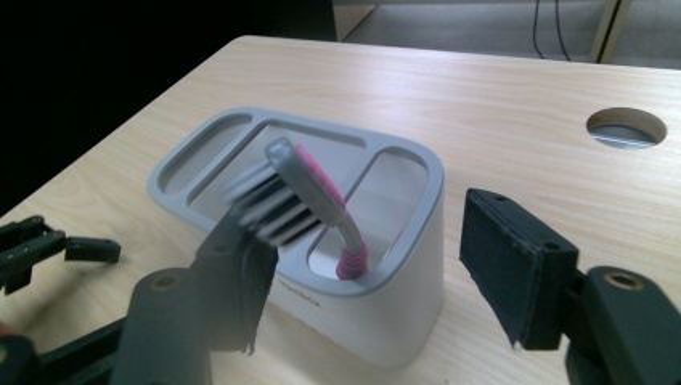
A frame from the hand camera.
depth margin the spot at (296, 32) over the spot at (293, 71) (metres) = 1.017
depth margin the spot at (334, 76) over the spot at (289, 133) (metres) = 0.231
estimated depth of the spot at (484, 137) (metres) = 0.305
the spot at (135, 146) distance from viewpoint (metres) = 0.445
